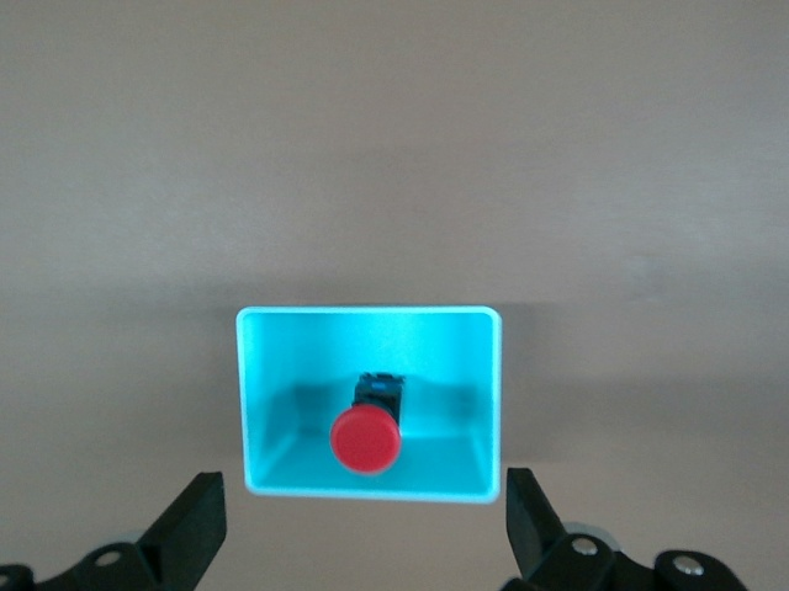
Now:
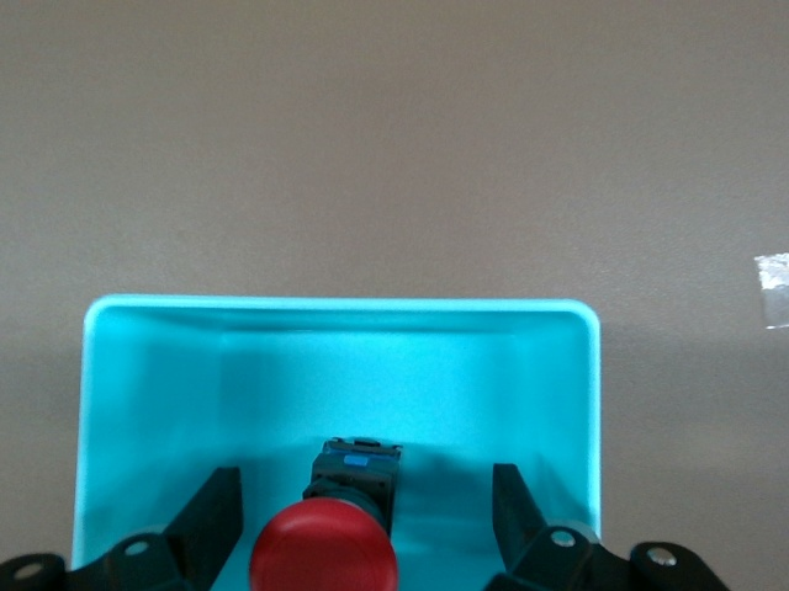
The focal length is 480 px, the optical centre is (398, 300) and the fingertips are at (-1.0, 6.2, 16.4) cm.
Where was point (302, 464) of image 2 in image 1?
[348, 388]
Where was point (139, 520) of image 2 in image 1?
[267, 421]
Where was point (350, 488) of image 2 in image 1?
[376, 399]
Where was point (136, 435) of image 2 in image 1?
[263, 376]
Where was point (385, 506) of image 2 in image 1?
[394, 409]
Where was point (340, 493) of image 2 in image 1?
[371, 402]
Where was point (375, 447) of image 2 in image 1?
[389, 378]
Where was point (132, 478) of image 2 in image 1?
[262, 399]
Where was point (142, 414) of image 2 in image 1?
[263, 365]
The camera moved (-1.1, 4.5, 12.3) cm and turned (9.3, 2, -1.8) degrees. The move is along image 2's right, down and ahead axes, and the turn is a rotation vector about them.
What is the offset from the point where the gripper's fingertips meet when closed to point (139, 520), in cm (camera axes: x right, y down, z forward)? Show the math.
Match in image 1: (267, 421)
Lens distortion: small
Without the rotation = (267, 421) rotated by (-9.3, -2, 1.8) degrees = (236, 505)
Shift in x = 236 - 139 = 97 px
Pixels from centre = 236 - 398 = -162 px
Depth = (focal length * move right - pixels from centre * move ahead) / shift = (480 * (-1.1) - (-162) * 12.3) / 97 = (-528 - (-1992.6)) / 97 = 1464.6 / 97 = 15.1 cm
Right of the camera = (x - centre x) * depth / focal length = (139 - 398) * 15.1 / 480 = -8.1 cm
Down from the camera = (y - centre y) * depth / focal length = (520 - 300) * 15.1 / 480 = 6.9 cm
From the fingertips = (right, down, depth) - fingertips = (-8.1, 6.9, 15.1) - (-1.0, 6.2, 16.4) = (-7.1, 0.7, -1.3) cm
Between the fingers? no
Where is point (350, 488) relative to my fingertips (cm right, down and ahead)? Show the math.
Match in image 1: (376, 399)
Lens distortion: small
Without the rotation = (376, 399) rotated by (-9.3, -2, 1.8) degrees = (353, 483)
Shift in y = 483 - 488 = -5 px, too small to triangulate
Depth by eye ~ 14.9 cm
Right of the camera = (x - centre x) * depth / focal length = (350 - 398) * 14.9 / 480 = -1.5 cm
Down from the camera = (y - centre y) * depth / focal length = (488 - 300) * 14.9 / 480 = 5.8 cm
From the fingertips = (right, down, depth) - fingertips = (-1.5, 5.8, 14.9) - (-1.0, 6.2, 16.4) = (-0.5, -0.4, -1.5) cm
Between the fingers? yes
